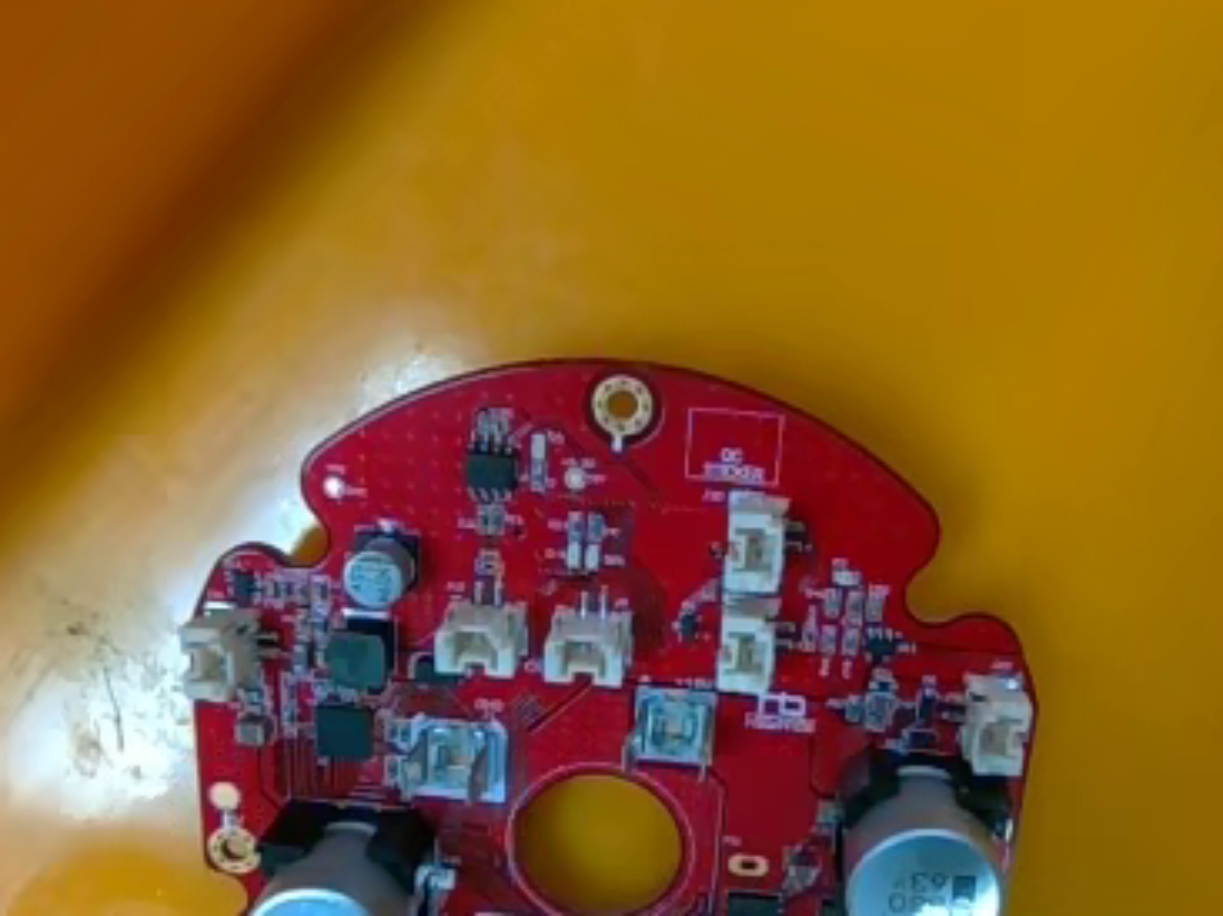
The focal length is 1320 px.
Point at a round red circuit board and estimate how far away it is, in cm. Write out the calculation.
Location: (609, 740)
Edge pixels: (192, 618), (1014, 855)
Size in the image = √((1014 - 192)² + (855 - 618)²) = 855 px
Real size ≈ 8.9 cm
Distance from the camera = focal length · real size / size in the image = 1320 · 8.9 / 855 = 13.7 cm
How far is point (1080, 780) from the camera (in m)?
0.152
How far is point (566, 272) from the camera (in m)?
0.143
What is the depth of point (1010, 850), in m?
0.140
